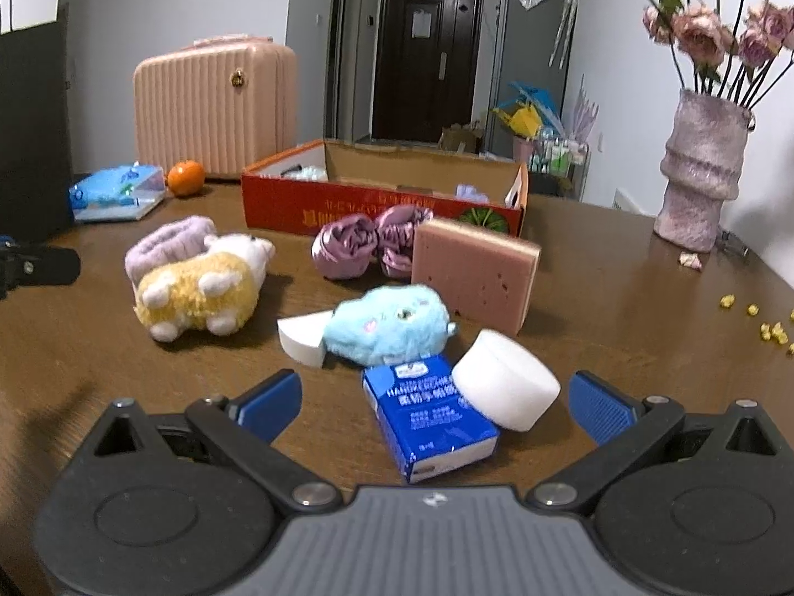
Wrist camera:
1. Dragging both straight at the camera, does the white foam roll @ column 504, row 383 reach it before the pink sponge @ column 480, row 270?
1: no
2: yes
2
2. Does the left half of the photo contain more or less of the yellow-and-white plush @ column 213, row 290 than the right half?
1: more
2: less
1
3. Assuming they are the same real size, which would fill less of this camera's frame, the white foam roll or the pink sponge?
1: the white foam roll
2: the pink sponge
2
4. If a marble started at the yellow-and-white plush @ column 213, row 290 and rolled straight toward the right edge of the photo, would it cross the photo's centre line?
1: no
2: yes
2
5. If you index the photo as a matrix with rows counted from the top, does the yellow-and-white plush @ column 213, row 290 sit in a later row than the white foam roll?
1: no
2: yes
1
